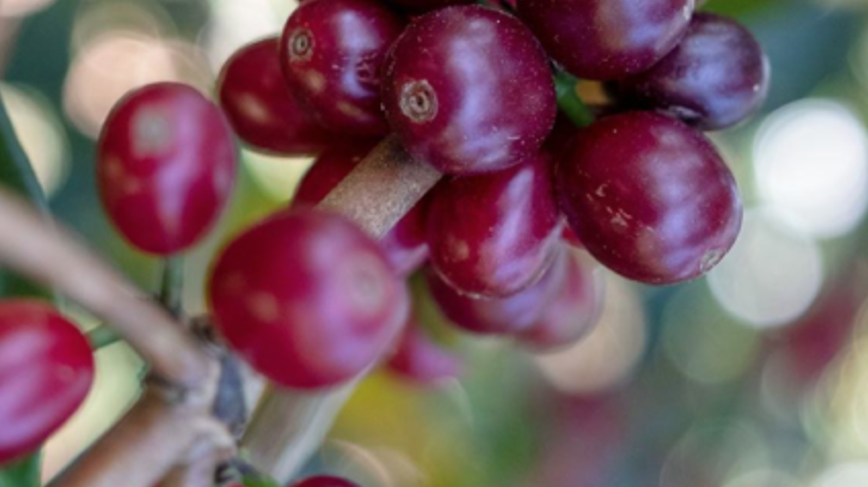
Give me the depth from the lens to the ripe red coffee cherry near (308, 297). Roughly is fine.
~0.14 m
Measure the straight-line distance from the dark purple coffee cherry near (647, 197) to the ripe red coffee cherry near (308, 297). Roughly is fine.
~0.03 m
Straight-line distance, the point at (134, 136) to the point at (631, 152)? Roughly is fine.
~0.04 m
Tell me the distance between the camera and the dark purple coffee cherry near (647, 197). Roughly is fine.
~0.16 m
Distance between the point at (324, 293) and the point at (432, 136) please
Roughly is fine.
~0.02 m
